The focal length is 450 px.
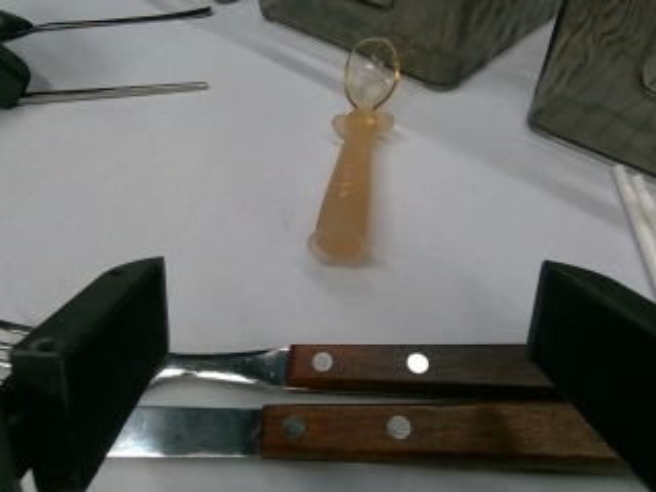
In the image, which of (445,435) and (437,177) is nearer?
(445,435)

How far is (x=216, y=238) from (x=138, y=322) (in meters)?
0.097

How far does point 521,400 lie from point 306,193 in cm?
10.7

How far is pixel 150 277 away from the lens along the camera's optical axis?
3.20 inches

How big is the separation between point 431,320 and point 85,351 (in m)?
0.107

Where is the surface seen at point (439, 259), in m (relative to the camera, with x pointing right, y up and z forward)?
(0.039, -0.005, 0.159)

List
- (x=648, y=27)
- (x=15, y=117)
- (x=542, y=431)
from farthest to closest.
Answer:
(x=15, y=117), (x=648, y=27), (x=542, y=431)

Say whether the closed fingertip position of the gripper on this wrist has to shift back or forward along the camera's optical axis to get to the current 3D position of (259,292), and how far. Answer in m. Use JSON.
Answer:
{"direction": "forward", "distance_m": 0.042}

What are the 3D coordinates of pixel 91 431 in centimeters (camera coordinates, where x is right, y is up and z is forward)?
(-3.4, -2.7, 6.2)

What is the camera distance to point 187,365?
135 millimetres

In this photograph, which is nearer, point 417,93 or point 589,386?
point 589,386

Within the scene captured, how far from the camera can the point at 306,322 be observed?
14.5cm

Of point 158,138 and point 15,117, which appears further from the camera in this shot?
point 15,117

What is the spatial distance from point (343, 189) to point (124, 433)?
106 millimetres

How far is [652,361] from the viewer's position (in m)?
0.068

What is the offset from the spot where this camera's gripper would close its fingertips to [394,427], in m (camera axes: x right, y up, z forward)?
(0.014, -0.040, 0.002)

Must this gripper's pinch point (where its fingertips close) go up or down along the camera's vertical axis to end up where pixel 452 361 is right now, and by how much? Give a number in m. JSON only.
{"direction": "down", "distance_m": 0.026}

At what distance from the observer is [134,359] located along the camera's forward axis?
2.95 inches

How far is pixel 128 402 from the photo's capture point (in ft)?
0.240

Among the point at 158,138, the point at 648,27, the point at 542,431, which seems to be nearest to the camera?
the point at 542,431

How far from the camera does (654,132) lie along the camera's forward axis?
0.543 ft

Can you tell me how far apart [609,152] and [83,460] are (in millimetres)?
200

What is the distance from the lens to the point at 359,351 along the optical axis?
0.423ft

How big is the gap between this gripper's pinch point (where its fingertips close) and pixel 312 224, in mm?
62

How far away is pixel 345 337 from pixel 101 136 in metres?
0.168

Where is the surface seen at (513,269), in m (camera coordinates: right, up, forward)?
(0.062, -0.008, 0.154)

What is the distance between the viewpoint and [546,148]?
0.629 ft
